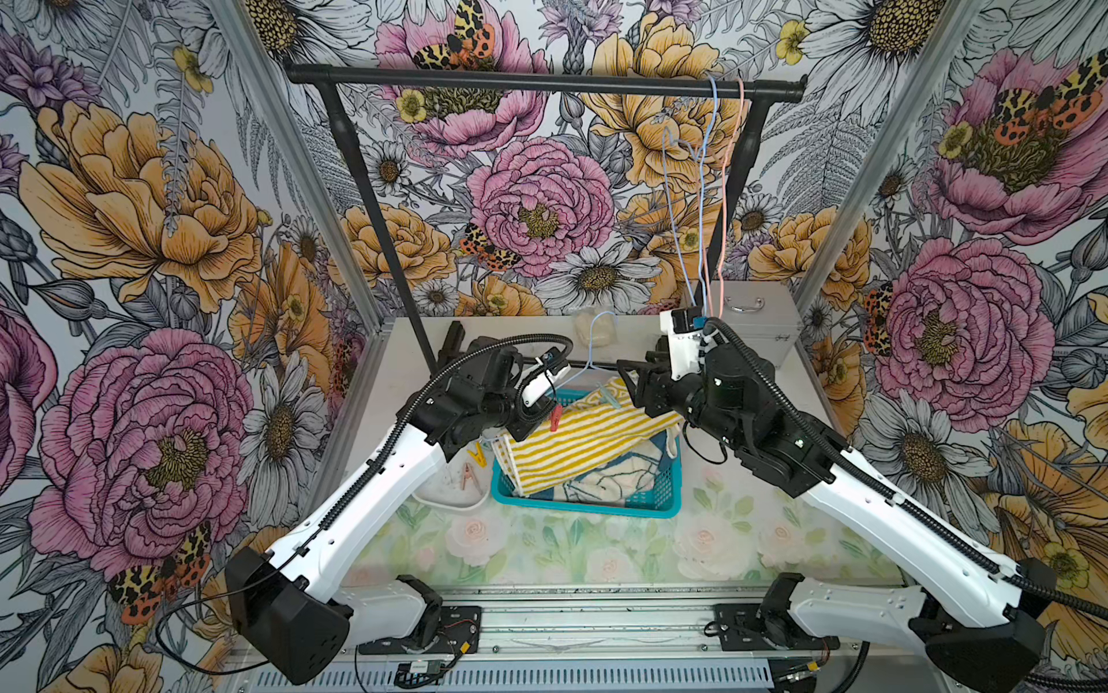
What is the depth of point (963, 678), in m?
0.435
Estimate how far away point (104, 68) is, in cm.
53.8
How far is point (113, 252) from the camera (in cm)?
54.7
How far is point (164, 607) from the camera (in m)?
0.616
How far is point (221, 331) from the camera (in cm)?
71.7
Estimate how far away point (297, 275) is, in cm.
92.4
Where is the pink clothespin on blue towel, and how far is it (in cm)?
(468, 471), 93.3 cm
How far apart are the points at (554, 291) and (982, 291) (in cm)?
86.5
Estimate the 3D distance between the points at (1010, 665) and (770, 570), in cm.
45.9
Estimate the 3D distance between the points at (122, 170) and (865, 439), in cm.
137.3
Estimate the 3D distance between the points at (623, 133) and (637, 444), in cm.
62.9
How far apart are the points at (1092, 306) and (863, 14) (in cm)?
57.7
